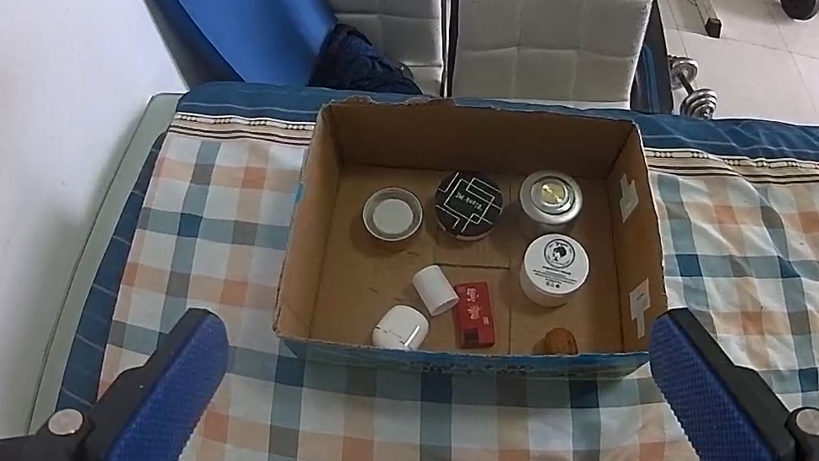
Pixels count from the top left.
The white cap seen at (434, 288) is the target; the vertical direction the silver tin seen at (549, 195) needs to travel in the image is down.
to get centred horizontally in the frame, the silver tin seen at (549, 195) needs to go left.
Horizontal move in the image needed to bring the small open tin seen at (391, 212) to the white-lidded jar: right.
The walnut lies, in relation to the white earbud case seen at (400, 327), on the right side of it in the image.
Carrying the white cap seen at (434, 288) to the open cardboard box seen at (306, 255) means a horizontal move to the left in the frame.
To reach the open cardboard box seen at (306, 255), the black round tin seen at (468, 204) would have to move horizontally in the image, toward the left.
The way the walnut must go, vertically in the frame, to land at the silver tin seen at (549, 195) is up.
